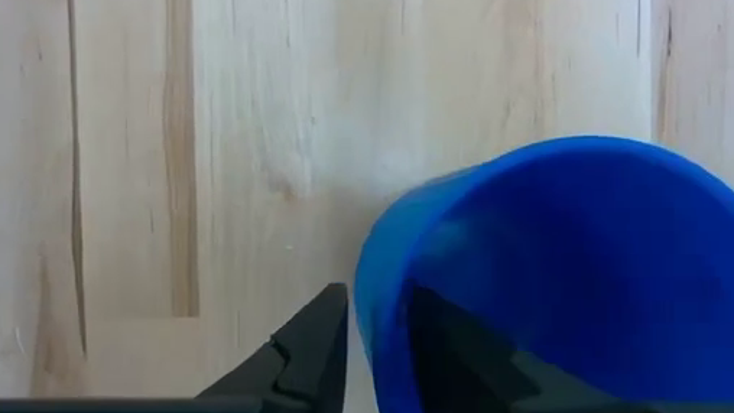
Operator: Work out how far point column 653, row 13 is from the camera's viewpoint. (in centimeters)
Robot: 19.3
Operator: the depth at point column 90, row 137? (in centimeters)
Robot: 16.9
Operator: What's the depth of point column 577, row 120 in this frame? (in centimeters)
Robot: 19.0
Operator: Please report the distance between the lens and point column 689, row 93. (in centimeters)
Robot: 19.5
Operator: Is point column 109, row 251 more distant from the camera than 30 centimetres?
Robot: nope
